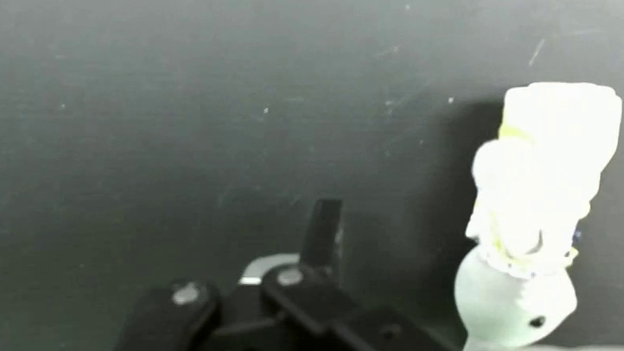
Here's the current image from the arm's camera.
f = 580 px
[INFO] the toy camera range: 148 mm.
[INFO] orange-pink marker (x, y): Orange-pink marker not found.
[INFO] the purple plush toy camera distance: Not visible.
